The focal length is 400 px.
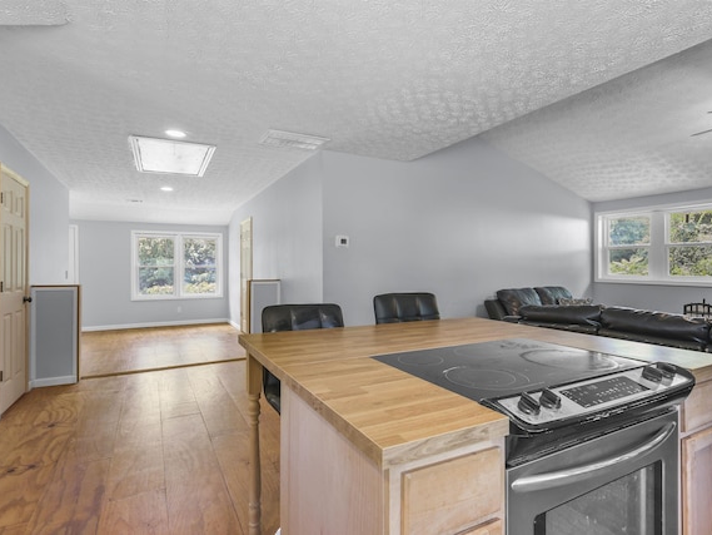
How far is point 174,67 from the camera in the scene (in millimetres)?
2318

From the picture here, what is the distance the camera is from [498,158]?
214 inches

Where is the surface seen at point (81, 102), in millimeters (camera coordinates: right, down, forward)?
(-1889, -1141, 2814)

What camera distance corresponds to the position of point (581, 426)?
0.89 m

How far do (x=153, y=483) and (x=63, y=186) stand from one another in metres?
4.74

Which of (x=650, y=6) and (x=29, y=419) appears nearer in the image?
(x=650, y=6)

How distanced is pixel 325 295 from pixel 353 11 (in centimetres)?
264

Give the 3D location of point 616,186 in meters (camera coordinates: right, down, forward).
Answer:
(3.81, -1.19, 5.72)

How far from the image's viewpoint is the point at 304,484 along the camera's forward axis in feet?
3.72

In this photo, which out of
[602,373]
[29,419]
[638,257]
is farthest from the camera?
[638,257]

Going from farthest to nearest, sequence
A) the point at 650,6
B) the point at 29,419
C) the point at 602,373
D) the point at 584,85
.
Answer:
the point at 29,419, the point at 584,85, the point at 650,6, the point at 602,373

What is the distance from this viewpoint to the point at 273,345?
167 centimetres

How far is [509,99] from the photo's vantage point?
2730mm

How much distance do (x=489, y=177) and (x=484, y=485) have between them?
500 cm

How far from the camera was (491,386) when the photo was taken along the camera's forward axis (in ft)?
3.45

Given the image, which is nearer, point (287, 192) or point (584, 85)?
point (584, 85)

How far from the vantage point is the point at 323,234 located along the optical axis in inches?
157

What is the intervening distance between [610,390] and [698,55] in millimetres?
3498

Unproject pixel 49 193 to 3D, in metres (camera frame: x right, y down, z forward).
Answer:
(-3.52, -0.85, 4.70)

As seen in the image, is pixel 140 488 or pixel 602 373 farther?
pixel 140 488

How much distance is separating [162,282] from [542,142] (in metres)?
7.28

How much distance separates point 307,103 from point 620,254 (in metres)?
5.82

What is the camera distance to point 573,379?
1.11 m
